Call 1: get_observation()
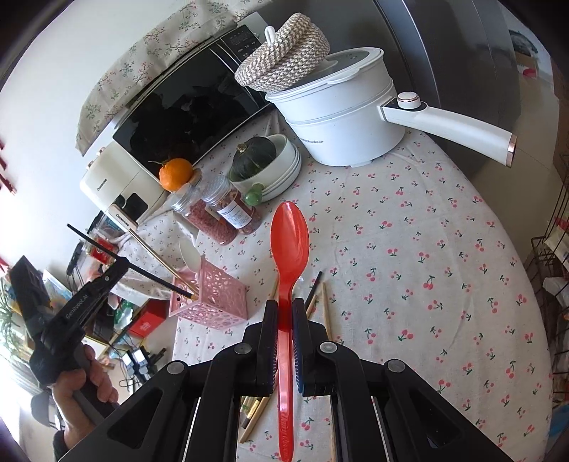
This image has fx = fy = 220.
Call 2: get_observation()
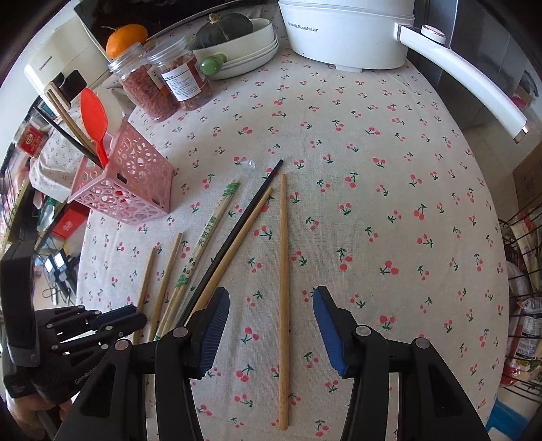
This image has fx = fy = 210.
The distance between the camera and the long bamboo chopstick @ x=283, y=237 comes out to 17.5 centimeters.
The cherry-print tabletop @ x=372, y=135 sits 19.3 centimeters from the camera.
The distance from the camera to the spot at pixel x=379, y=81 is 21.6 centimeters.
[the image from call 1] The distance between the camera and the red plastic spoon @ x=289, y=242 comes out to 12.7 centimeters.
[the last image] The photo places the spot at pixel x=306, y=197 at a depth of 18.7 centimeters.
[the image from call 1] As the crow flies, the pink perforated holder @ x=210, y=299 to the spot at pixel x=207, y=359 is 13.3 centimeters.
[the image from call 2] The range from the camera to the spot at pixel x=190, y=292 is 18.0 centimeters.
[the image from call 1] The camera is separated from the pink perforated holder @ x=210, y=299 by 27.5 centimeters.
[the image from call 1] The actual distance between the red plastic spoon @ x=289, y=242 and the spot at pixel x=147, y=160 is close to 54.2 centimeters.
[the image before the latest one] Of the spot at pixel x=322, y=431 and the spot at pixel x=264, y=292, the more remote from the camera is the spot at pixel x=264, y=292.
